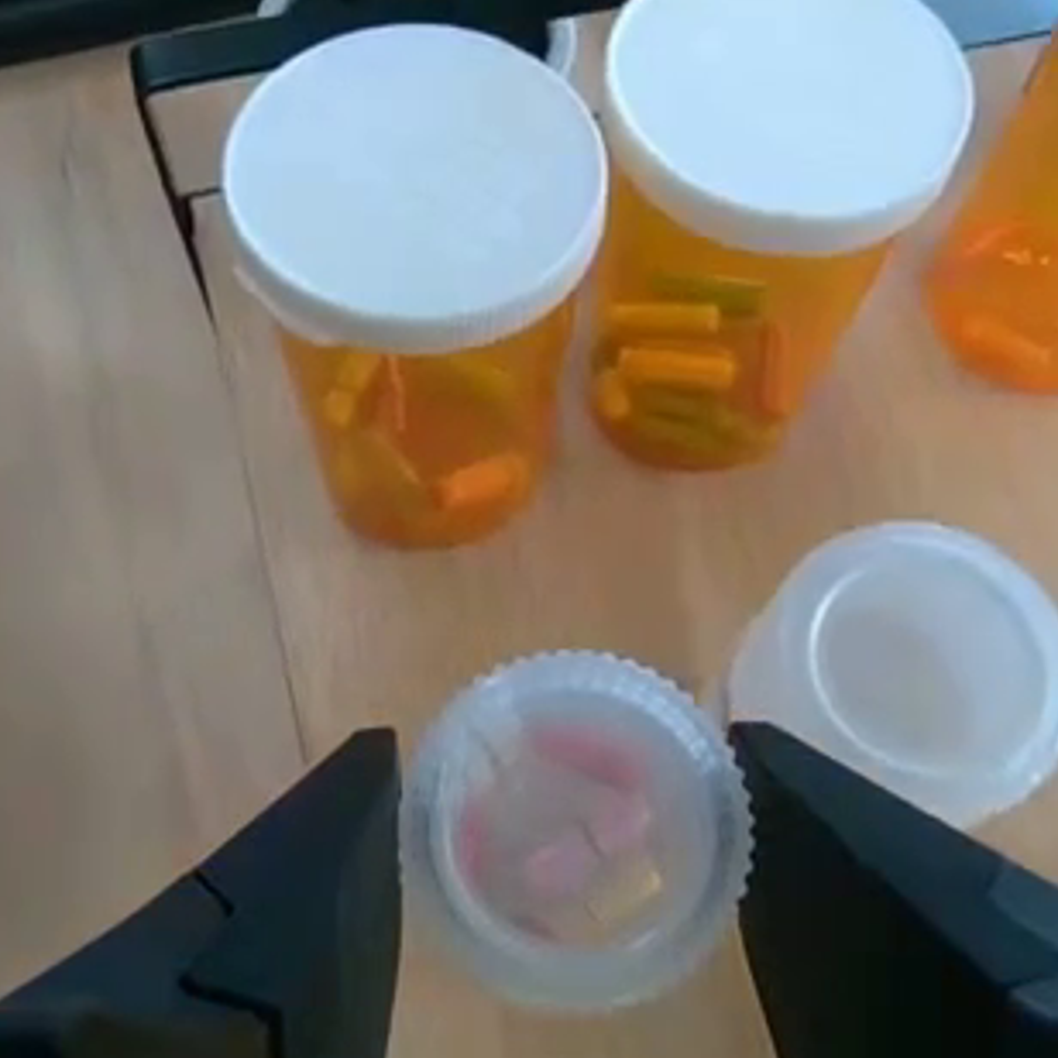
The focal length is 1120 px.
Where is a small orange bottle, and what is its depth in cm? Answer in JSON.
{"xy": [413, 145], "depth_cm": 13.0}
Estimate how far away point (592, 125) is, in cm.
13.2
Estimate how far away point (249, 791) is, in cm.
31.0
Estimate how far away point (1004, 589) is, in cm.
11.7
